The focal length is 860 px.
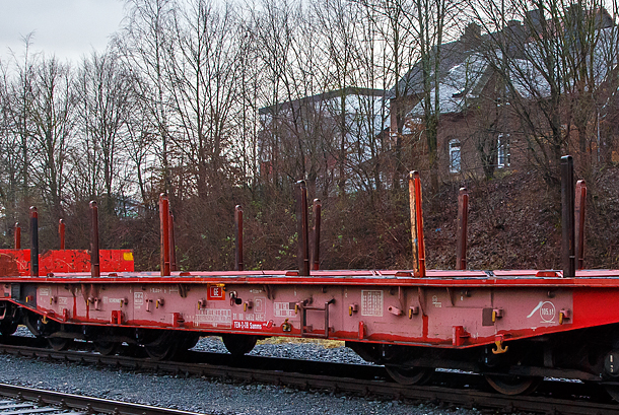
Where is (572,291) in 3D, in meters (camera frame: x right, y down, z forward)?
(2.50, 0.80, 7.89)

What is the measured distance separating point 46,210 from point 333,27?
17714 mm

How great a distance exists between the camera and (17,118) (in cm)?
4398

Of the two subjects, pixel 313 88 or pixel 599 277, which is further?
pixel 313 88

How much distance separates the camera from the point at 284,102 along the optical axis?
31527mm

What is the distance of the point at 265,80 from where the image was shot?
32.1m

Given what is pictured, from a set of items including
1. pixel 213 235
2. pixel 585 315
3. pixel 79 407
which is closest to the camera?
pixel 585 315

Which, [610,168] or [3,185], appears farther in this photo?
[3,185]

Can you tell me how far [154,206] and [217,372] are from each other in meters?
24.0

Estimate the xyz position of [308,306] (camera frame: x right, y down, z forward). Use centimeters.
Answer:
(0, 123, 1061)

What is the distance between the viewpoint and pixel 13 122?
44290mm

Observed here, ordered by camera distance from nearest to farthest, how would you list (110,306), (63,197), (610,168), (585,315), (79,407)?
1. (585,315)
2. (79,407)
3. (110,306)
4. (610,168)
5. (63,197)

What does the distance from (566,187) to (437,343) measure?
7.33 feet

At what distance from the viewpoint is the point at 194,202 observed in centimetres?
3157

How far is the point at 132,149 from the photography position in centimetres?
3760

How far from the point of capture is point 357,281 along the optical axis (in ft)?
32.6

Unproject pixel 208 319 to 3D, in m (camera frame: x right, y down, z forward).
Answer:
(-1.37, 1.54, 11.99)

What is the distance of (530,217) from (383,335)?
50.7ft

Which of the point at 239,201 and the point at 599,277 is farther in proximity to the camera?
the point at 239,201

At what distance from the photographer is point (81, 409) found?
33.1 ft

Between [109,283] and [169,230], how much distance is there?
128cm

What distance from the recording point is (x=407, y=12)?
28327 millimetres

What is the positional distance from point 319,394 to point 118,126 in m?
31.1
